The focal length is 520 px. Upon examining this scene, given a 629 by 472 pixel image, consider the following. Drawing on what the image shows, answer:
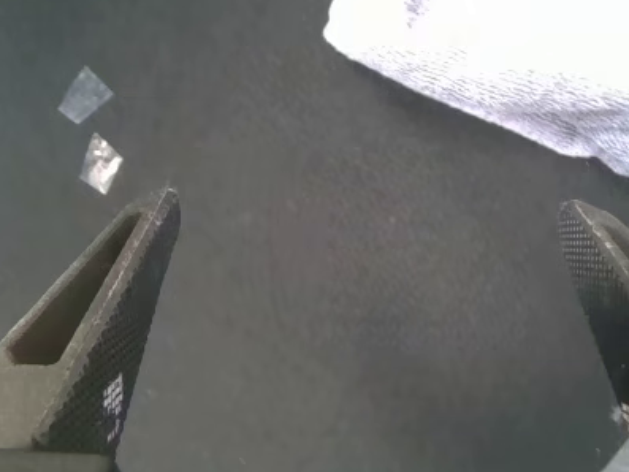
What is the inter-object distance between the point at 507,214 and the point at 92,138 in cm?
21.8

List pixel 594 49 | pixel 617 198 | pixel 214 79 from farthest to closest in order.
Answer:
pixel 214 79, pixel 617 198, pixel 594 49

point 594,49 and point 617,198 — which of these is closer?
point 594,49

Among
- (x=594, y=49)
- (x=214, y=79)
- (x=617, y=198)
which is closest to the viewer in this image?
(x=594, y=49)

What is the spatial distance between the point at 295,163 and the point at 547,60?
124mm

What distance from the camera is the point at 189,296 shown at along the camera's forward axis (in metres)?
0.282

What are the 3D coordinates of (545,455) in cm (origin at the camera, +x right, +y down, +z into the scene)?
(12.1, 11.4, 26.4)

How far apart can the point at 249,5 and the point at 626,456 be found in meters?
0.296

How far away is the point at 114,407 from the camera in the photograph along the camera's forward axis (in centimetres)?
9.2

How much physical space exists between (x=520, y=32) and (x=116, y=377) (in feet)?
0.572

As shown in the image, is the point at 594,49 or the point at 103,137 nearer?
the point at 594,49

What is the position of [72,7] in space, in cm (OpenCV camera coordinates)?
(-12.6, -11.9, 26.7)

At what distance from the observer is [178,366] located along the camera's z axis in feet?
0.952

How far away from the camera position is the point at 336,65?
9.72 inches

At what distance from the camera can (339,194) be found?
10.13 inches

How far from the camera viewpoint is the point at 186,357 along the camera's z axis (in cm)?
28.9

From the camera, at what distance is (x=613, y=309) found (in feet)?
0.327

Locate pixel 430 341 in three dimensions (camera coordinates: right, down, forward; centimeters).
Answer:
(5.9, 5.4, 26.3)

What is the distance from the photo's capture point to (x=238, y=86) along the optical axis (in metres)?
0.258

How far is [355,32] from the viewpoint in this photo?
0.621 feet

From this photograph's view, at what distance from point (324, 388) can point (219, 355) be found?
60 millimetres

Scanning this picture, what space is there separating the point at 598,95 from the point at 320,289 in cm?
15.3

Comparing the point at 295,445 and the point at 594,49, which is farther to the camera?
the point at 295,445
